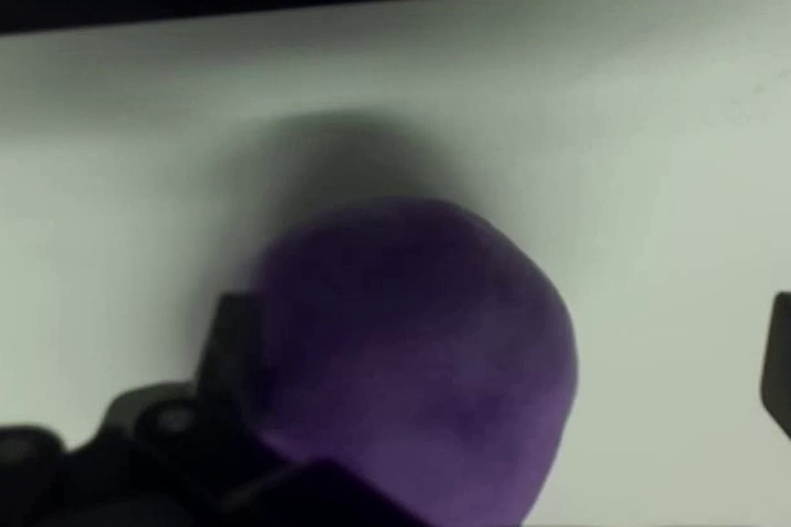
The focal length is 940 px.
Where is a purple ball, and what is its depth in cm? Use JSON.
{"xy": [415, 389], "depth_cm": 14.7}
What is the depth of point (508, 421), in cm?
15.2
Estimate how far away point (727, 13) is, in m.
0.199
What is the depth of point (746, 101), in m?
0.211
